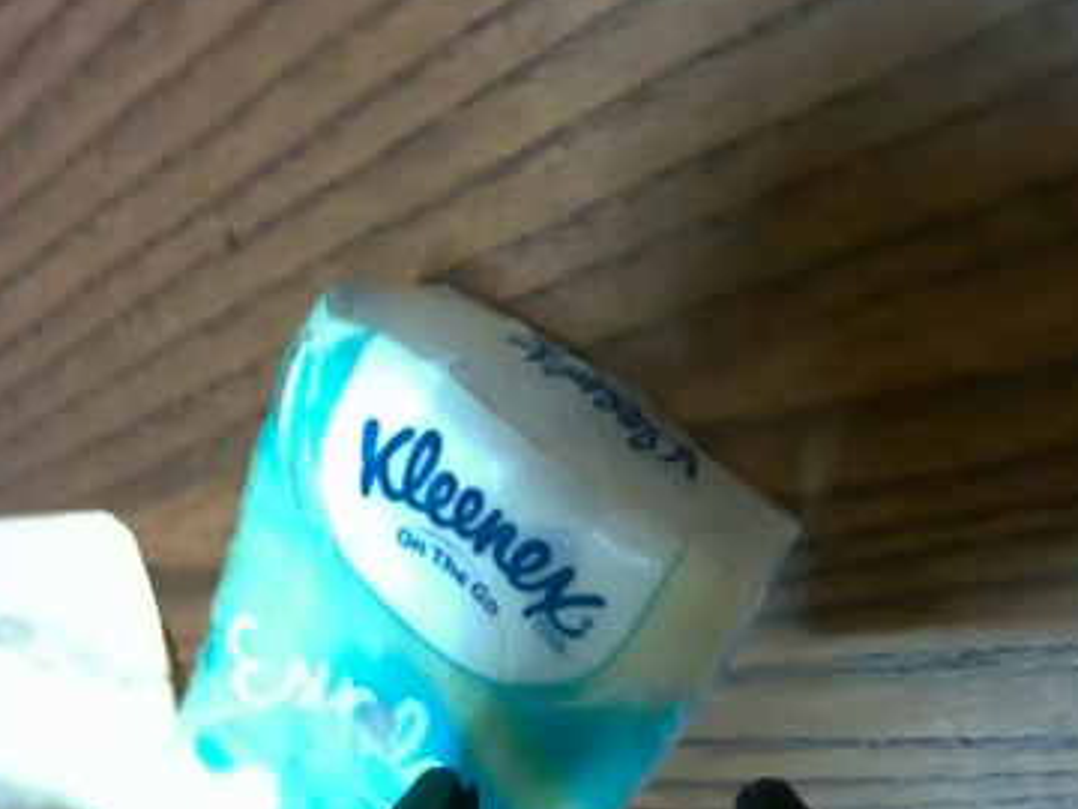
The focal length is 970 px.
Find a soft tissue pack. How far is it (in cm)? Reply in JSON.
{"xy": [504, 558], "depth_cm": 9.3}
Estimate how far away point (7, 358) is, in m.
0.147
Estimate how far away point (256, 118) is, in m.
0.117
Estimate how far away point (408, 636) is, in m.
0.098
